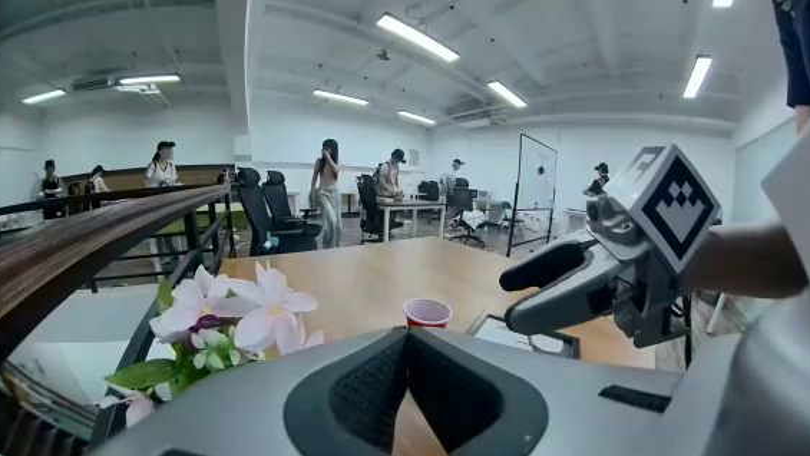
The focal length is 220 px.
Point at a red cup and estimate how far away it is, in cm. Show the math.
Location: (427, 314)
Edge pixels: (403, 313), (450, 313)
Size in the image = 450 - 403 = 47 px
True size ≈ 7.7 cm
Distance = focal length * true size / size in the image = 220 * 7.7 / 47 = 36.0 cm
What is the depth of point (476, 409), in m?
0.060
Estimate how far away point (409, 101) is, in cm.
544.5
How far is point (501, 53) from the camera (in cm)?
311.9
